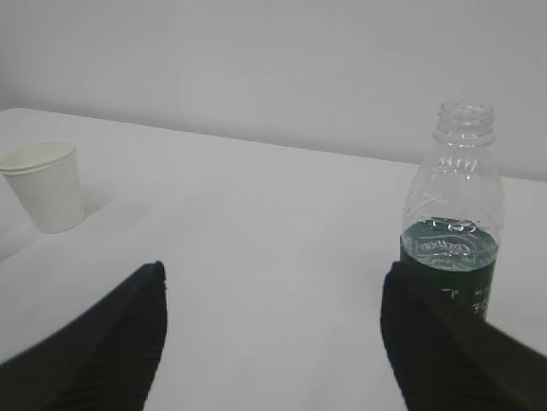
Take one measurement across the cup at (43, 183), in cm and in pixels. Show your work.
Physical span ~ 10.1 cm
Edges: (34, 143), (55, 233)
Span in the image = sqrt((55 - 34)**2 + (233 - 143)**2) = 92 px
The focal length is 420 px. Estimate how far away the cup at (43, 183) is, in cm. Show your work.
Distance from the camera = focal length * physical span / span in the image = 420 * 10.1 / 92 = 46.1 cm
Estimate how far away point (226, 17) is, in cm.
56.6
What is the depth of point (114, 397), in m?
0.085
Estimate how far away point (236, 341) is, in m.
0.310
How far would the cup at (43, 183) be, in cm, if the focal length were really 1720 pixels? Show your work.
Distance from the camera = focal length * physical span / span in the image = 1720 * 10.1 / 92 = 188.8 cm
